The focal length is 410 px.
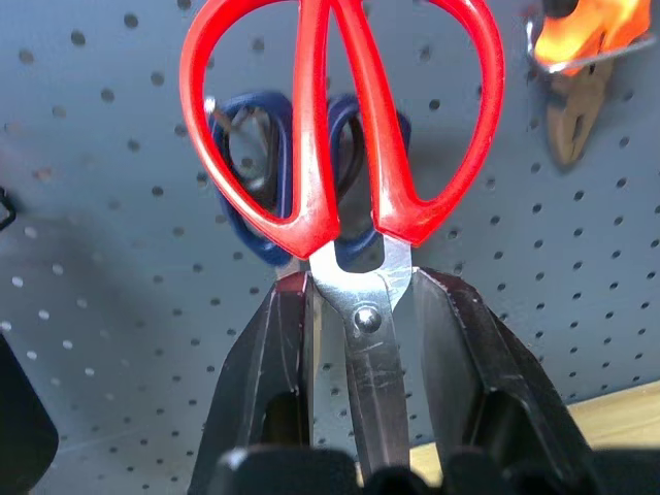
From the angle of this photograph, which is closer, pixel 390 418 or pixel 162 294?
pixel 390 418

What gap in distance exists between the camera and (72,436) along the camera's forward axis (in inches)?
12.40

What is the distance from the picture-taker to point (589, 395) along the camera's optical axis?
1.008 feet

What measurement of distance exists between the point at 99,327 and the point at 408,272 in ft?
0.777

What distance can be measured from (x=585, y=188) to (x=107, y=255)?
11.17 inches

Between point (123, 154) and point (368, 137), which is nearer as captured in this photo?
point (368, 137)

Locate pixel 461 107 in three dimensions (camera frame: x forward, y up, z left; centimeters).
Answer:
(20.7, 7.4, -6.9)

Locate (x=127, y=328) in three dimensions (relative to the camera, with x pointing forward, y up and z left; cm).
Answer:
(26.3, -5.0, 13.0)

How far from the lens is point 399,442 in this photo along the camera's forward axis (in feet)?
0.338

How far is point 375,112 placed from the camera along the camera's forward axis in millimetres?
97

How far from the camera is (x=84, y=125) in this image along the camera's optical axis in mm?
201

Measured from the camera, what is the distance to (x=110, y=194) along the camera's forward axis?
219 mm

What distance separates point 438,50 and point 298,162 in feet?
0.451

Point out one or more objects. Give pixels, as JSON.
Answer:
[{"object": "blue-handled scissors", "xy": [254, 155]}]

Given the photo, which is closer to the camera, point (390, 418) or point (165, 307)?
point (390, 418)

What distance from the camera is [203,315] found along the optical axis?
26.0 cm

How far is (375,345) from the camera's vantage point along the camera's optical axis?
100 mm

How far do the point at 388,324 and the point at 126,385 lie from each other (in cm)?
25.9
